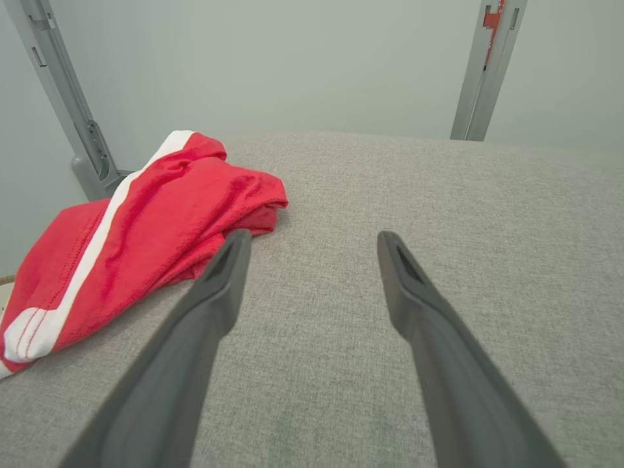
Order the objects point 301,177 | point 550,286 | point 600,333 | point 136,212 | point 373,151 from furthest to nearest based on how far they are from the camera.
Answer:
point 373,151 > point 301,177 > point 136,212 > point 550,286 > point 600,333

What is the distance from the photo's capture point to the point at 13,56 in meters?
0.493

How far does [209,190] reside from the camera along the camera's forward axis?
0.787ft

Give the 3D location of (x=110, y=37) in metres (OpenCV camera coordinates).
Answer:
(-0.479, -0.468, 0.712)

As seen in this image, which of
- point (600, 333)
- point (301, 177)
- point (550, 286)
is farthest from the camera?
point (301, 177)

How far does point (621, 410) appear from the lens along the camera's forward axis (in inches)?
6.20

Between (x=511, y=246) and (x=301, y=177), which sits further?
(x=301, y=177)

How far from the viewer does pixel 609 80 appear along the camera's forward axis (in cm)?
58.2

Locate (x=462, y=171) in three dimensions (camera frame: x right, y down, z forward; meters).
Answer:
(0.157, -0.065, 0.333)

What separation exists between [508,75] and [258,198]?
2.081 feet

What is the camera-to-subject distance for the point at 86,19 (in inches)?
27.33

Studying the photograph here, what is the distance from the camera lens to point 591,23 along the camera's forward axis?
53.4cm

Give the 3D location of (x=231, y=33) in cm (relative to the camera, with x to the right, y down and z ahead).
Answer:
(-17.2, -43.3, 66.1)

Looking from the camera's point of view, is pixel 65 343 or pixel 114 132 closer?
pixel 65 343

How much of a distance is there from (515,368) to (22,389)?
0.279 metres

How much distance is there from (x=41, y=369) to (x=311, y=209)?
0.220 metres

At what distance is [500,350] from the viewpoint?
7.20 inches

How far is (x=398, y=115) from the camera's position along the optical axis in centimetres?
70.6

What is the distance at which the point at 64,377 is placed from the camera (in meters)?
0.181

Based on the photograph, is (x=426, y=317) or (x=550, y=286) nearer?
(x=426, y=317)

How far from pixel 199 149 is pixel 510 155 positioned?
0.347 m

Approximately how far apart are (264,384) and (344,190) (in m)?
0.192

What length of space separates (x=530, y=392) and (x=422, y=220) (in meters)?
0.140
